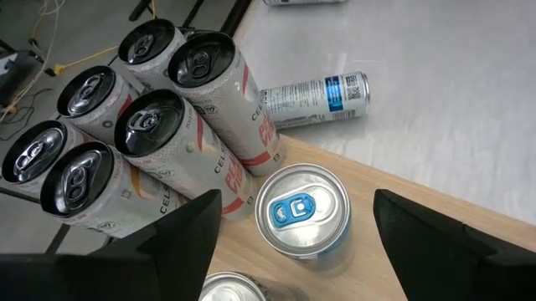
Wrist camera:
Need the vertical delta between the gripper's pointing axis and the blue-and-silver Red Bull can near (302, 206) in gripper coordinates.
down 19 mm
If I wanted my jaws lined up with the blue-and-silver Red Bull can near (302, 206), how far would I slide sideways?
right 7 mm
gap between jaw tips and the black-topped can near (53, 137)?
approx. 198 mm
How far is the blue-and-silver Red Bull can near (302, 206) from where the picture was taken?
approx. 141 mm
